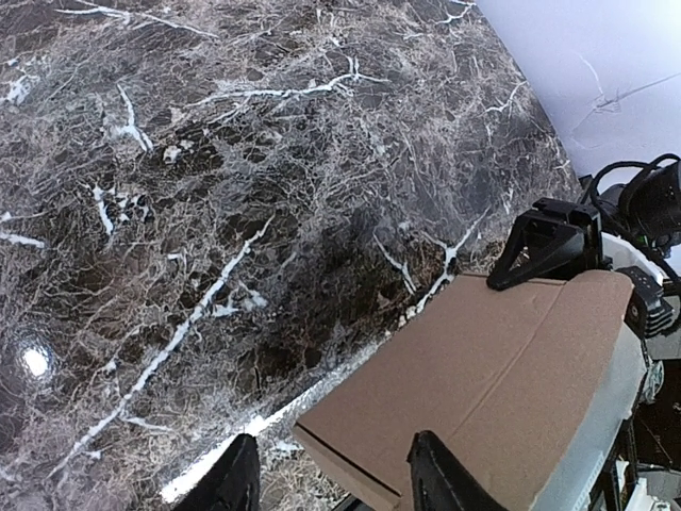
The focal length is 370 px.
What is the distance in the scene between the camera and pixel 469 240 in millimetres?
398

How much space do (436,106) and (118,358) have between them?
0.424 metres

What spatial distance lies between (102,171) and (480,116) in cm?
45.6

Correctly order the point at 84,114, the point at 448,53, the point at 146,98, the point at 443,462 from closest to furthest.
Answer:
the point at 443,462 → the point at 84,114 → the point at 146,98 → the point at 448,53

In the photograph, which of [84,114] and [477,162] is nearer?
[84,114]

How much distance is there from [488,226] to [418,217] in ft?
0.381

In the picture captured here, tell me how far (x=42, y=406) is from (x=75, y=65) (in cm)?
27.5

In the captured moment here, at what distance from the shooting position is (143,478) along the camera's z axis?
21.5cm

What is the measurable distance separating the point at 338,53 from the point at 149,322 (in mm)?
324

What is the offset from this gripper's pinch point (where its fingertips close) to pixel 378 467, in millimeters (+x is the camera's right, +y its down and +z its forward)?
(19, 44, 57)

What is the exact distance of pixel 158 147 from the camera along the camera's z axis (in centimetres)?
25.9

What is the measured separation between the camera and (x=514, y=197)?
45.6 centimetres

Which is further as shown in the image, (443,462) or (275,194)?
(275,194)

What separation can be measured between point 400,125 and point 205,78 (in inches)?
8.21

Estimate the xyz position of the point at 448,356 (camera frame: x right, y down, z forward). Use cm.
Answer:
(6.8, 5.7, 20.0)

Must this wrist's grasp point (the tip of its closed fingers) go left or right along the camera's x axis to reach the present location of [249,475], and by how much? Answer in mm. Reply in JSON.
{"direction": "left", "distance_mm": 24}

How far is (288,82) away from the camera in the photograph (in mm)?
322

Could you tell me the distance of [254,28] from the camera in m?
0.314

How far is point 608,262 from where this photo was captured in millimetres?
232

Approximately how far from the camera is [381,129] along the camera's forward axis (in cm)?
36.3

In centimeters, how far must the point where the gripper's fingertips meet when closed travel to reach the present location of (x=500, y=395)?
10.4

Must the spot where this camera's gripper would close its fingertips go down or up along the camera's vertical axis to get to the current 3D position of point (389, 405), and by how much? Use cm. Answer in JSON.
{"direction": "down", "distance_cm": 2.5}

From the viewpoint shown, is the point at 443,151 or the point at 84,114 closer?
the point at 84,114

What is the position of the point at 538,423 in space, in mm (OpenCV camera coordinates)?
(92, 74, 133)

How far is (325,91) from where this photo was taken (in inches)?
13.34

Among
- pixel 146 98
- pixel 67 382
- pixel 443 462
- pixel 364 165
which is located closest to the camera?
pixel 443 462

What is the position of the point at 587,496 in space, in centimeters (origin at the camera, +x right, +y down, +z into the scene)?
(51.1, 47.7, 49.2)
